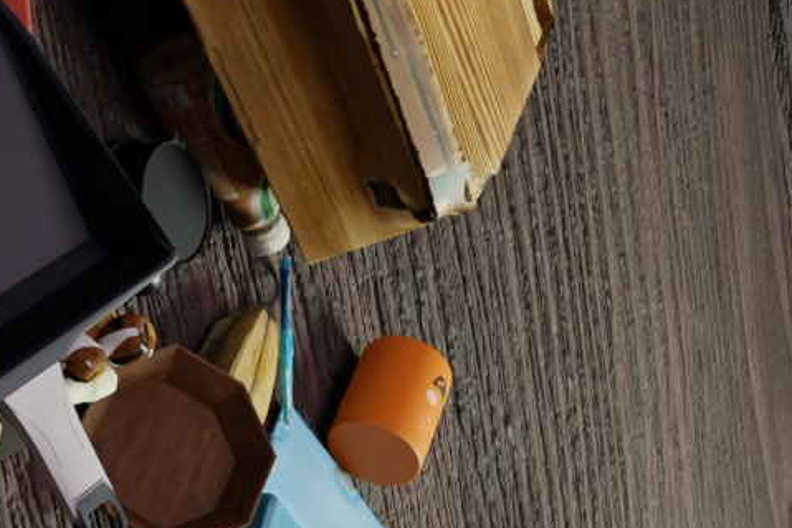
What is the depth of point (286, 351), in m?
1.084
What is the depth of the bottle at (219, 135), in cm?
103.4
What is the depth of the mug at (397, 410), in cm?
123.3
